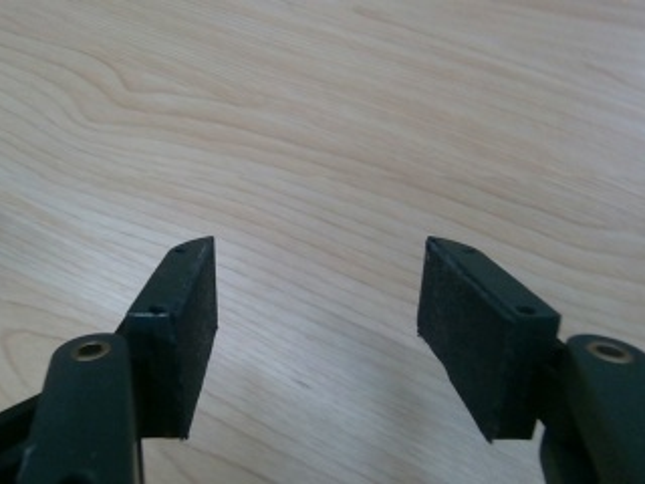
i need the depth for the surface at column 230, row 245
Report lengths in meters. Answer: 0.153
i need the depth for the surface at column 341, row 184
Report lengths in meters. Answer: 0.168
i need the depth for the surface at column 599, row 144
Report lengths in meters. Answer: 0.178
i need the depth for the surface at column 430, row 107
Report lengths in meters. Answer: 0.189
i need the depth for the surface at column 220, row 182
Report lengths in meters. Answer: 0.168
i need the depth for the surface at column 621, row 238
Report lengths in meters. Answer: 0.156
